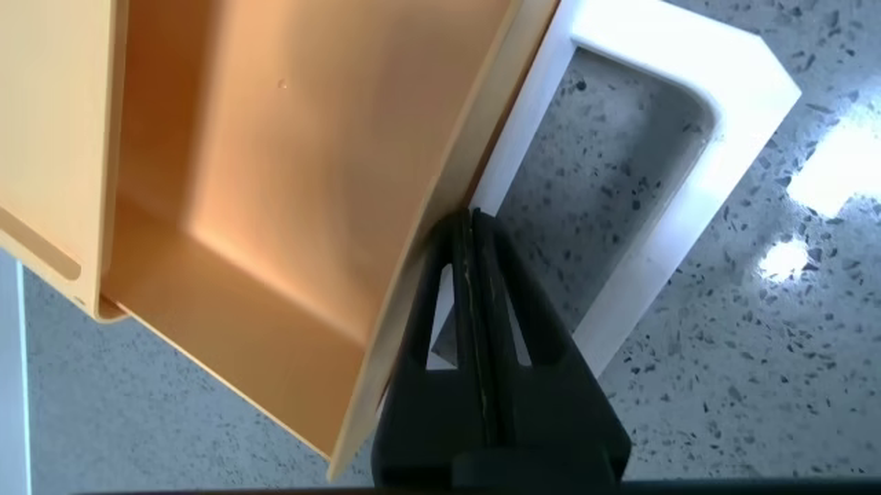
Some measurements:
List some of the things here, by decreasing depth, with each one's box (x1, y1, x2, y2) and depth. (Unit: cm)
orange plastic drawer: [0, 0, 556, 474]; 19.5 cm
white plastic frame: [471, 0, 801, 375]; 10.8 cm

